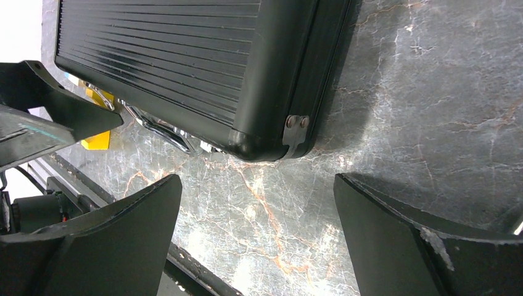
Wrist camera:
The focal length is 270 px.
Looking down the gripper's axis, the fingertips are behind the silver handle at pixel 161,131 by 0.09 meters.
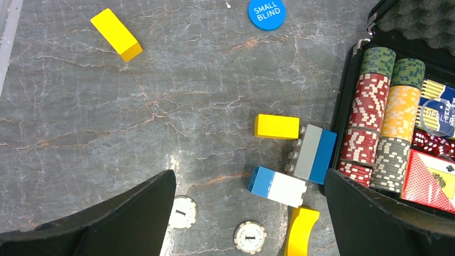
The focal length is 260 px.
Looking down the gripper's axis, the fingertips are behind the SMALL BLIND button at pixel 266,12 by 0.27 meters.
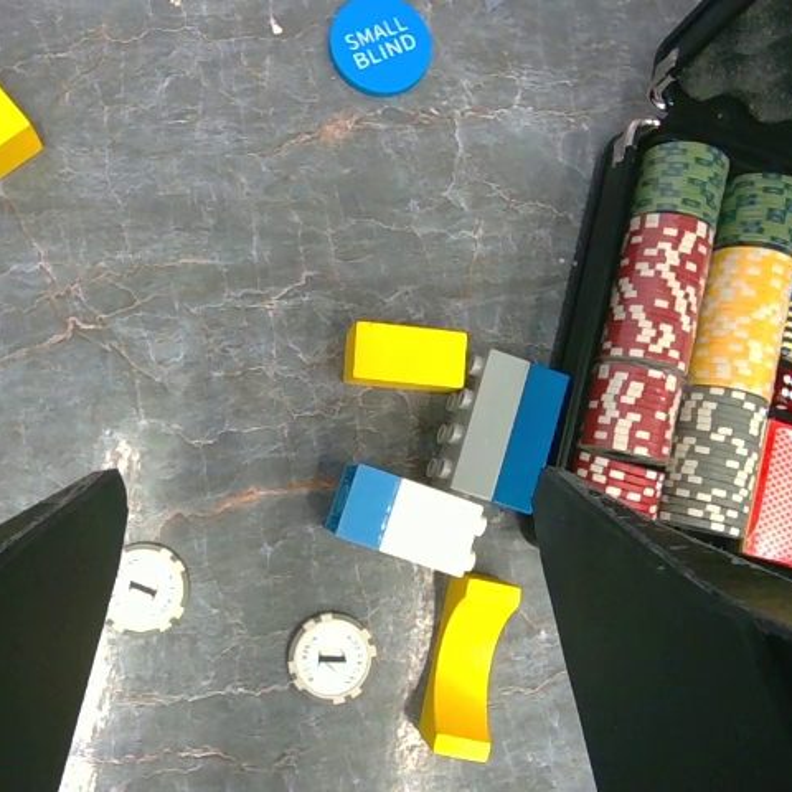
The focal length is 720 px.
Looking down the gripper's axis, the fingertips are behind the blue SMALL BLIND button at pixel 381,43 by 0.27 meters.
